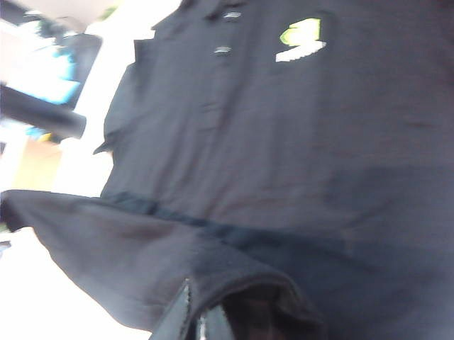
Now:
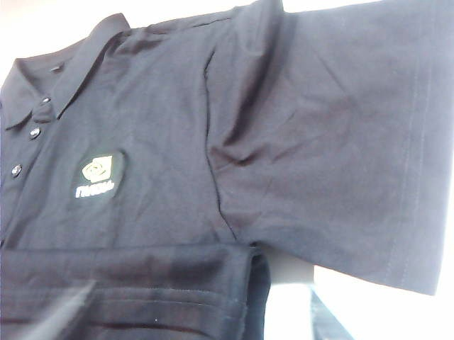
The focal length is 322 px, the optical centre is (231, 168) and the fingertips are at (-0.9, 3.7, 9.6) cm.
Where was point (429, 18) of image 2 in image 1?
out of view
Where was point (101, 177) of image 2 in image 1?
[302, 39]
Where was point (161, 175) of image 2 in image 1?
[372, 24]
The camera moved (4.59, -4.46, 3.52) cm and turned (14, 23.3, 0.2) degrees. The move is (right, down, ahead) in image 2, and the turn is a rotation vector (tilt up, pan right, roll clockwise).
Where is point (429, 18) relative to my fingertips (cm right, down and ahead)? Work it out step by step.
In image 1: out of view, so can't triangulate
Depth ≈ 19.1 cm
Right of the camera = (x - centre x) · depth / focal length = (429 - 231) · 19.1 / 322 = 11.7 cm
Down from the camera = (y - centre y) · depth / focal length = (18 - 168) · 19.1 / 322 = -8.9 cm
From the fingertips = (right, down, depth) - fingertips = (11.7, -8.9, 19.1) - (-0.9, 3.7, 9.6) = (12.6, -12.6, 9.5) cm
Is that point where the fingertips would close? no
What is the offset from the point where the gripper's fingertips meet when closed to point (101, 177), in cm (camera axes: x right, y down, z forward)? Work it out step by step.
In image 1: (302, 39)
Lens distortion: small
Corrected for the turn = (302, 39) rotated by (-14, -23.3, -0.2) degrees = (168, 125)
Parallax in x = 168 - 101 = 67 px
Pixels from centre = 168 - 231 = -63 px
Depth = (focal length · move right - pixels from centre · move ahead) / parallax = (322 · 4.59 - (-63) · 3.52) / 67 = (1477.98 - (-221.76)) / 67 = 1699.74 / 67 = 25.4 cm
Right of the camera = (x - centre x) · depth / focal length = (101 - 231) · 25.4 / 322 = -10.3 cm
Down from the camera = (y - centre y) · depth / focal length = (177 - 168) · 25.4 / 322 = 0.7 cm
From the fingertips = (right, down, depth) - fingertips = (-10.3, 0.7, 25.4) - (-0.9, 3.7, 9.6) = (-9.4, -3.0, 15.8) cm
Is that point where the fingertips would close? no
